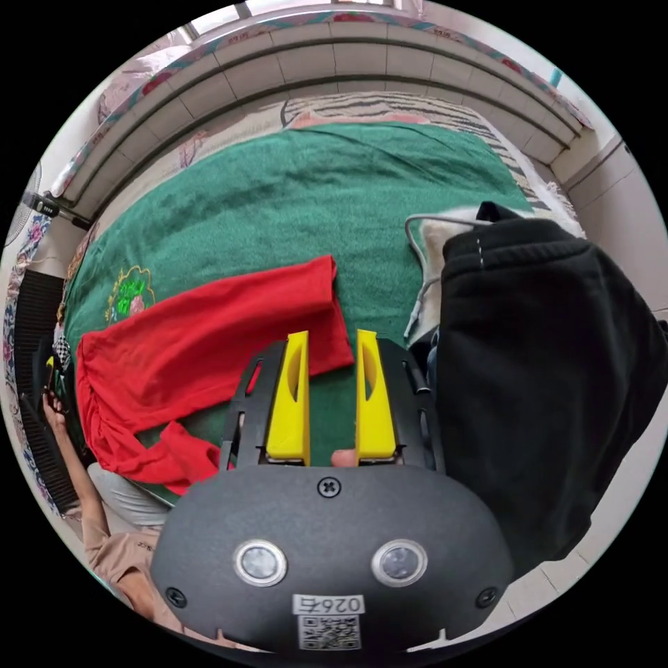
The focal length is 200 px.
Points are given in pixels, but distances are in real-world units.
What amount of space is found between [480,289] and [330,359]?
19.7 cm

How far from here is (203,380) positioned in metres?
0.27

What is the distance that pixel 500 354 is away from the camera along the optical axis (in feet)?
0.28

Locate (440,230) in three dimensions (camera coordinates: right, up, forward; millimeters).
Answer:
(117, 124, 185)

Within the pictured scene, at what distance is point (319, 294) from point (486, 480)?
0.25m

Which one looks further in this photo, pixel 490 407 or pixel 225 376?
pixel 225 376

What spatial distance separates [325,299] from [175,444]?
33.1 centimetres

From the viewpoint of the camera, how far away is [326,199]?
0.27m

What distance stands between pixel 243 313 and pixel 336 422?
0.20m

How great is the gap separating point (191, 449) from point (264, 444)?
0.29 metres

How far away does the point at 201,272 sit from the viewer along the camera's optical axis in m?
0.28

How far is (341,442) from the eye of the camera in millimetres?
257

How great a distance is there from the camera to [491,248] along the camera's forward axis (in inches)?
3.12

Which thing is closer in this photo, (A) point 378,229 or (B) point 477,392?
(B) point 477,392

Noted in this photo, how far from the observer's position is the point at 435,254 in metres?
0.20

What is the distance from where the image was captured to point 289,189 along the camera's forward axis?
277 mm

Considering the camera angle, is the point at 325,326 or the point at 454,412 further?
the point at 325,326

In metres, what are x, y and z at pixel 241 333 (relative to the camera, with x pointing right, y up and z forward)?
(-0.133, 0.009, 0.260)

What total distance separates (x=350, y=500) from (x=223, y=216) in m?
0.42

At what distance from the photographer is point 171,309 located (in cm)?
27.3

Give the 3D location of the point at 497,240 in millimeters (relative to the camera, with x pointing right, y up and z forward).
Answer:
(88, 54, 78)
